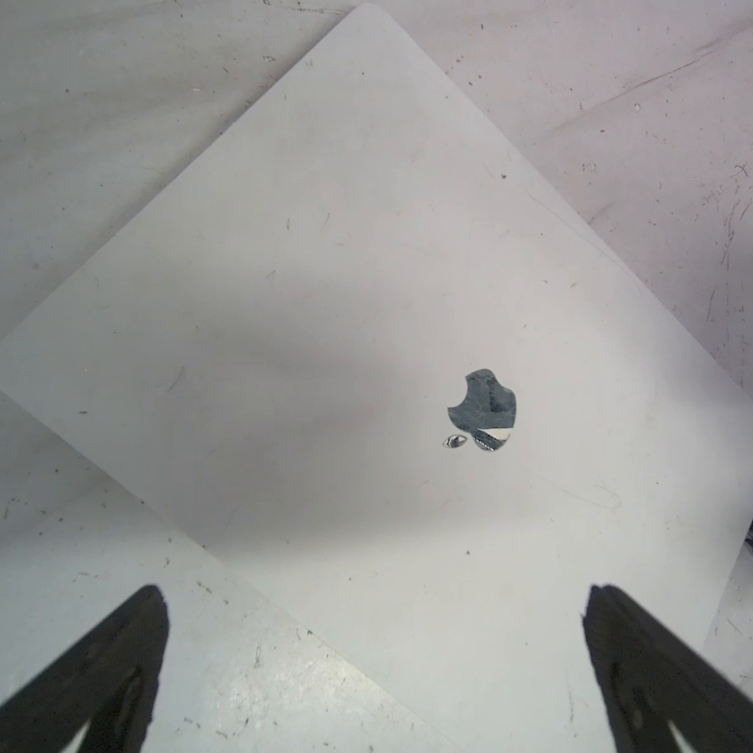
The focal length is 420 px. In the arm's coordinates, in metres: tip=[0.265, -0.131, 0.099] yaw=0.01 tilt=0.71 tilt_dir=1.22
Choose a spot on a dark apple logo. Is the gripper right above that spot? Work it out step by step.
Dark apple logo: pixel (484, 414)
Spot straight below the gripper: (333, 548)
Error right in the image ≈ 0.064 m
Error up in the image ≈ 0.048 m
Image right, in the arm's axes = (cos(yaw), sin(yaw)) = (cos(0.01), sin(0.01)) = (1.000, 0.010)
Image up, in the arm's axes = (-sin(yaw), cos(yaw)) = (-0.010, 1.000)
Move = error right × image right + error up × image up = 0.064 × (1.000, 0.010) + 0.048 × (-0.010, 1.000) = (0.064, 0.049) m
Target = tip + move = (0.265, -0.131) + (0.064, 0.049) = (0.329, -0.082) m
Length of the move = √(0.064² + 0.049²) = 0.081 m
Lined up (within 0.02 m)? 0.081 ≥ 0.02, so no
